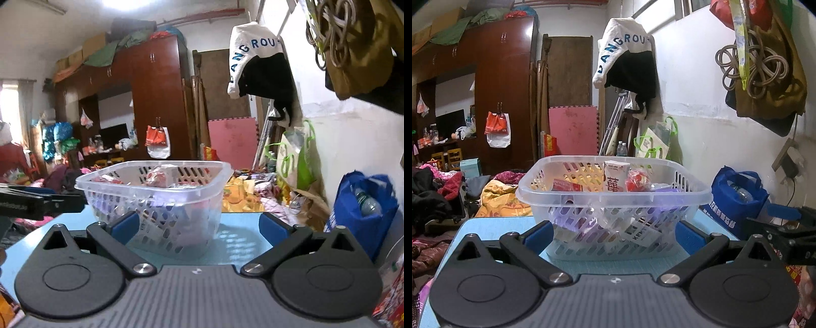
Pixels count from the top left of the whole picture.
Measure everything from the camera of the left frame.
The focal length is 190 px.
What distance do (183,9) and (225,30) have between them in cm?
83.1

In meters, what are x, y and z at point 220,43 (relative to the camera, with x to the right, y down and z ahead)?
(0.349, -2.029, 2.563)

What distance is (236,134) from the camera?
2749 millimetres

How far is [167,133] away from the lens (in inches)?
97.81

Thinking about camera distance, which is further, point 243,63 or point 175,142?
point 175,142

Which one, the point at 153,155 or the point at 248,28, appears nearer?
the point at 248,28

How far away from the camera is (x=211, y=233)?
12.15 inches

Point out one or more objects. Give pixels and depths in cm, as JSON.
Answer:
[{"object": "bench", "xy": [240, 237], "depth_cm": 33.0}]

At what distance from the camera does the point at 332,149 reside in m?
0.707

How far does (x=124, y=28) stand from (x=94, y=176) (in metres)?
3.155

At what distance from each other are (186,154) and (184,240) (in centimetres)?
228.5

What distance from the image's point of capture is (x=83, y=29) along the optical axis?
2180 mm

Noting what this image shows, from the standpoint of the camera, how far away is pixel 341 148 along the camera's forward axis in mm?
627

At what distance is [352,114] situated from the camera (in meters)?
0.507

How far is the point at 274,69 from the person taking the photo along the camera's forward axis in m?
1.116

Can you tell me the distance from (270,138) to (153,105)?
162.6 cm

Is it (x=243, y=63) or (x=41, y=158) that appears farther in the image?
(x=41, y=158)

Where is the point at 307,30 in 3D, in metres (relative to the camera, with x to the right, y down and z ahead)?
(0.306, -0.392, 0.360)
